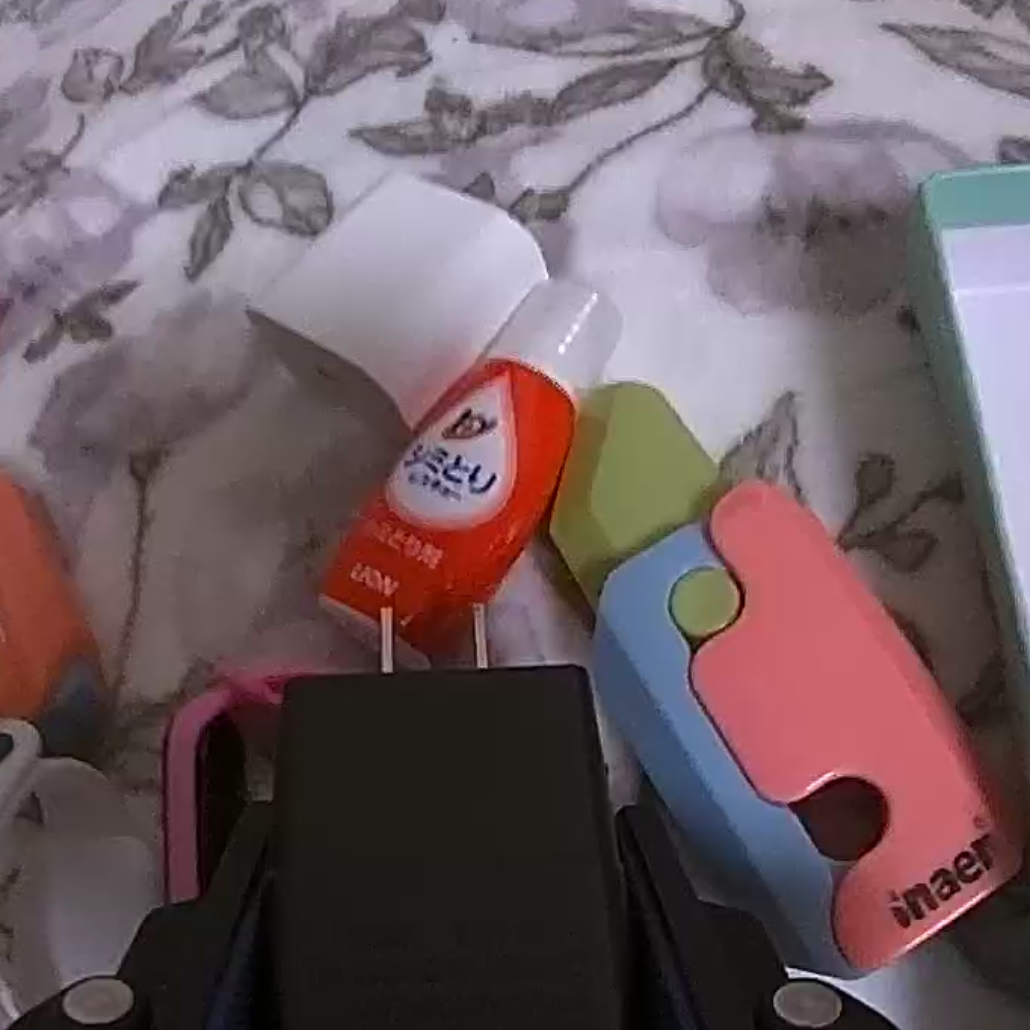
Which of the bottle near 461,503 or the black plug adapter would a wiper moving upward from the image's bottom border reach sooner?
the black plug adapter
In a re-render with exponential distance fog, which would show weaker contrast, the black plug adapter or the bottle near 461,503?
the bottle
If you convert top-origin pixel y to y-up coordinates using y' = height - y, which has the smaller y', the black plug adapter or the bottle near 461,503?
the black plug adapter
